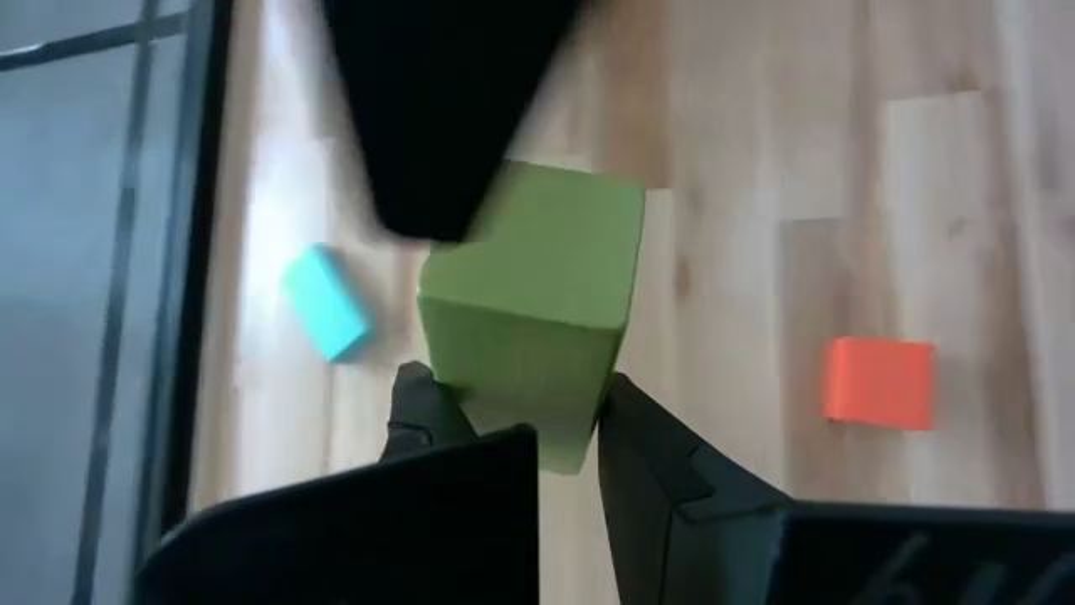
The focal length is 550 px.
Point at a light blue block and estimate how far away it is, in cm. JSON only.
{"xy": [326, 301], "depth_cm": 28.2}
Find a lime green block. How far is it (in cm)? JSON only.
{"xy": [524, 293], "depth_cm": 7.6}
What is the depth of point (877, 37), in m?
0.227
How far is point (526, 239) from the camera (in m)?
0.080
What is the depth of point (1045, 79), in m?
0.207
